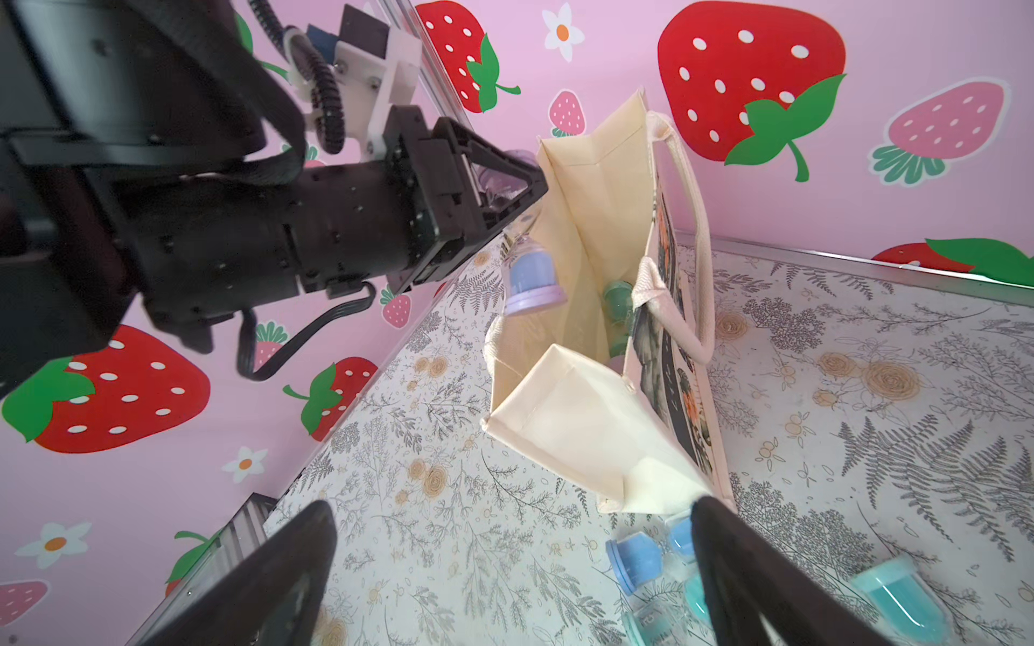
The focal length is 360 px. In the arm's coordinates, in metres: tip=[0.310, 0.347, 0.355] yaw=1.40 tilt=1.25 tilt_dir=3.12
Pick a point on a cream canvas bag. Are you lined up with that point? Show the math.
Cream canvas bag: pixel (594, 223)
Going straight down, the gripper lands at: (667, 634)
Offset right in the picture ≈ 0.032 m (measured parallel to the ground, though from here the point appears left of the landing spot)
Offset up in the picture ≈ 0.330 m
Picture right, in the arm's axes = (cos(yaw), sin(yaw)) = (cos(1.40), sin(1.40)) = (0.170, 0.985)
Picture up, in the arm's axes = (-sin(yaw), cos(yaw)) = (-0.985, 0.170)
Move = offset right × picture right + offset up × picture up = 0.032 × (0.170, 0.985) + 0.330 × (-0.985, 0.170) = (-0.320, 0.088) m
New position = tip + move = (0.310, 0.347) + (-0.320, 0.088) = (-0.010, 0.435) m
Length of the move = √((-0.320)² + 0.088²) = 0.332 m
Lined up (within 0.02 m)? 0.332 ≥ 0.02, so no
